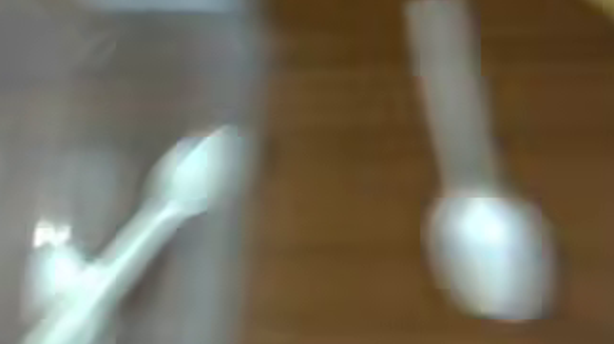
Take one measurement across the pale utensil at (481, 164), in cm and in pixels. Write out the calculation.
Physical size ≈ 15.6 cm
Endpoints: (470, 12), (493, 317)
Apparent size = √((493 − 470)² + (317 − 12)²) = 306 px
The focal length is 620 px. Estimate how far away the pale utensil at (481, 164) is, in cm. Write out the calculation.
Distance from the camera = focal length × physical size ÷ apparent size = 620 × 15.6 ÷ 306 = 31.6 cm
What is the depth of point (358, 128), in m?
0.325
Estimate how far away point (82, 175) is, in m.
0.358
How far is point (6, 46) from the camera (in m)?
0.392
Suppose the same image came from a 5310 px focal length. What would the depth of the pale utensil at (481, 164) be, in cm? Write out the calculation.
Distance from the camera = focal length × physical size ÷ apparent size = 5310 × 15.6 ÷ 306 = 270.7 cm
